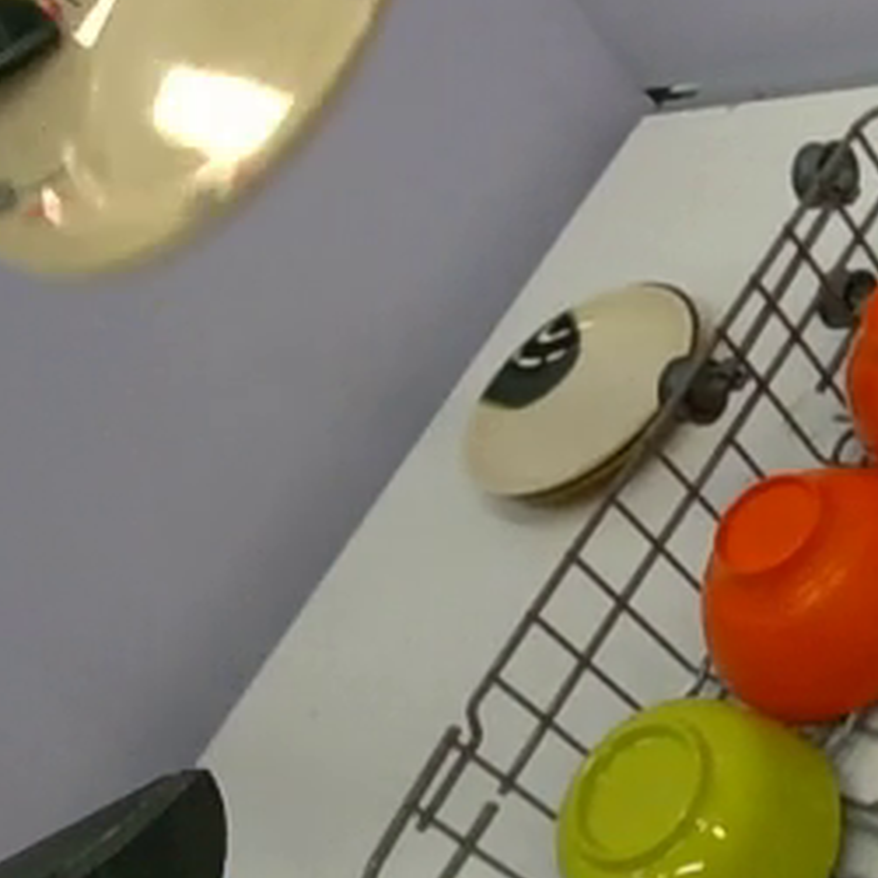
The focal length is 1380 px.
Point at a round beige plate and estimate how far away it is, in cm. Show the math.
Location: (575, 397)
Edges: (493, 491), (670, 288)
Span in the image = sqrt((670 - 493)^2 + (491 - 288)^2) = 269 px
Real span ≈ 15.0 cm
Distance = focal length * real span / span in the image = 1380 * 15.0 / 269 = 77.0 cm
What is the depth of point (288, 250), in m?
0.853
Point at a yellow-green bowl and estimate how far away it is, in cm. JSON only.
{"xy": [697, 834], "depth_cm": 47.8}
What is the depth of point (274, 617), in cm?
88.9
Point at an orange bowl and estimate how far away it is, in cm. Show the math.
Location: (837, 564)
Edges: (834, 470), (834, 715)
Span in the image = 715 - 470 = 245 px
Real span ≈ 9.5 cm
Distance = focal length * real span / span in the image = 1380 * 9.5 / 245 = 53.5 cm
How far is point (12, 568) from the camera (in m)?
0.782
